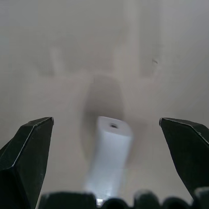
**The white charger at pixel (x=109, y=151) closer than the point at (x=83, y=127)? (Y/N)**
Y

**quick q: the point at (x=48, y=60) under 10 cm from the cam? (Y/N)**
N

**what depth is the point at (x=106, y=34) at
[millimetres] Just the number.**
132

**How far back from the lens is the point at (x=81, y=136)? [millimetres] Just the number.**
146

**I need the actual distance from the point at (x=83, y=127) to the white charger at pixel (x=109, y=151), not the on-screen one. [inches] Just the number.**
1.5

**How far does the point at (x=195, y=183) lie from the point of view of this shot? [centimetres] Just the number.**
7.5

